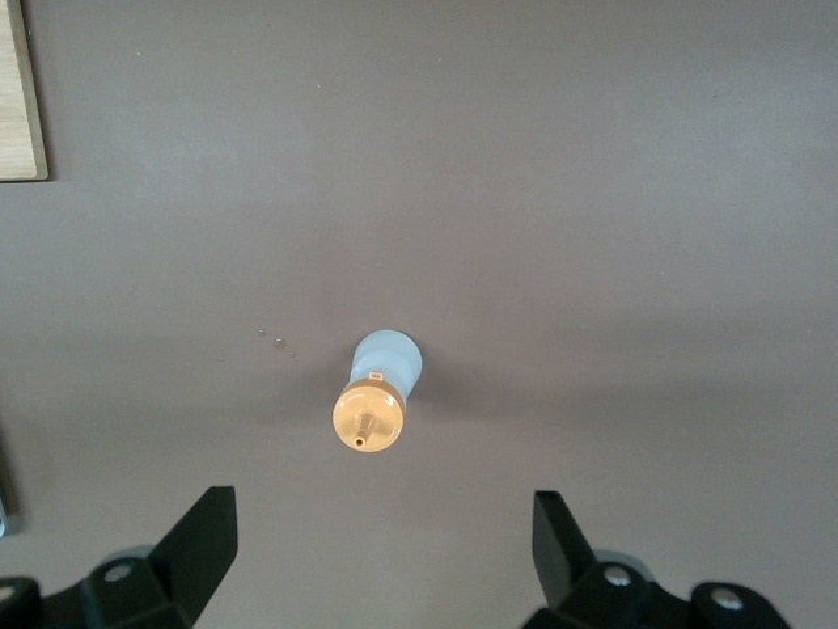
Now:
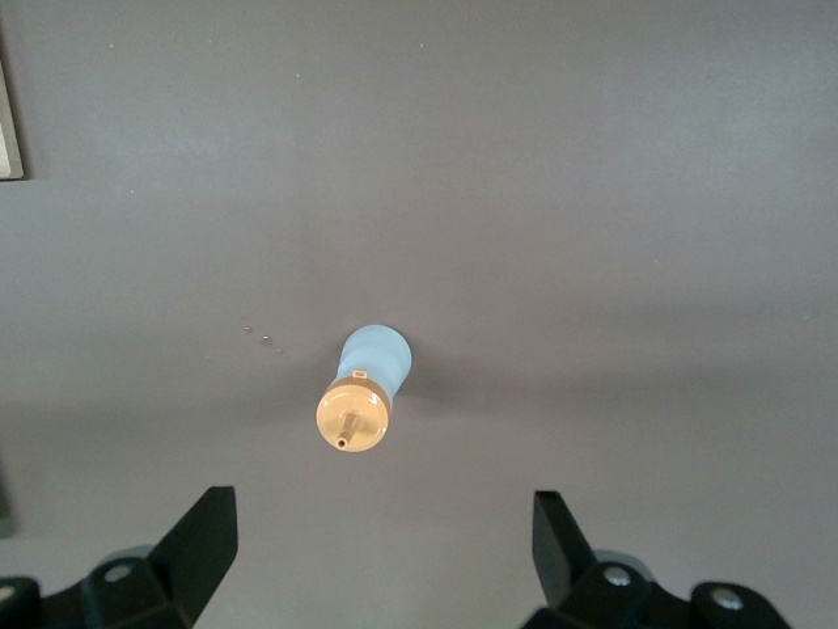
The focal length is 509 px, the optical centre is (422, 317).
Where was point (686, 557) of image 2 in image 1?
[688, 566]
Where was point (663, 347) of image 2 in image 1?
[668, 357]
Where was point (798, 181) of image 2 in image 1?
[801, 198]
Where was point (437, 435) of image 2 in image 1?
[445, 440]
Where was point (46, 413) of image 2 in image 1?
[60, 410]
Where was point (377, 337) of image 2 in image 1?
[390, 341]
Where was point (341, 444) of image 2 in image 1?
[358, 444]
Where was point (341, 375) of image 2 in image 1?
[355, 377]
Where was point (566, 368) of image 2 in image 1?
[573, 376]
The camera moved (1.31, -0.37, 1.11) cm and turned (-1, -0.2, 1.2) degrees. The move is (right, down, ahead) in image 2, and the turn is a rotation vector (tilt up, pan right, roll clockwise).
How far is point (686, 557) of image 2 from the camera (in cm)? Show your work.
Same point in image 1: (688, 566)
Lens distortion: small
Without the rotation = (688, 566) rotated by (1, 0.2, -1.2) degrees = (693, 550)
Parallax in x = 693 - 686 = 7 px, too small to triangulate
Estimated depth ≈ 56.0 cm
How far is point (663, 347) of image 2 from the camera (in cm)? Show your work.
Same point in image 1: (668, 357)
Lens distortion: small
Without the rotation = (668, 357) rotated by (1, 0.2, -1.2) degrees = (671, 343)
Parallax in x = 671 - 663 = 8 px, too small to triangulate
Estimated depth ≈ 51.2 cm
